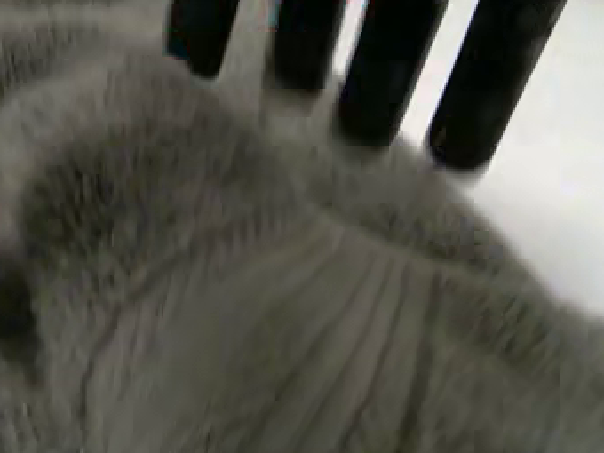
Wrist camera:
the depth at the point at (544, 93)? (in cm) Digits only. 31.1
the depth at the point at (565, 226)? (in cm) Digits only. 22.4
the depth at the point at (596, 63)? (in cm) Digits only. 35.1
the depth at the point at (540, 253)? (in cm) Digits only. 21.0
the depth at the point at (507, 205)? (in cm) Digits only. 22.9
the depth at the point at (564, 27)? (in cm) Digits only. 39.5
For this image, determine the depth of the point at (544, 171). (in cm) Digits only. 25.2
